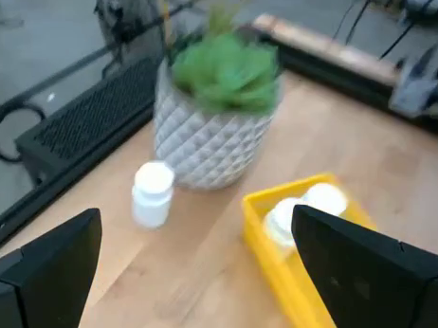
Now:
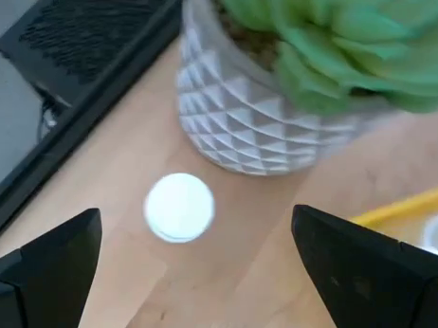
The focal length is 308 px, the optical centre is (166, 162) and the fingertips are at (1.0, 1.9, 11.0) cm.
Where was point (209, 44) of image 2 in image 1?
[180, 100]
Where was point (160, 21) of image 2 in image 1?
[137, 113]
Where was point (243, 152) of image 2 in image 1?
[199, 168]
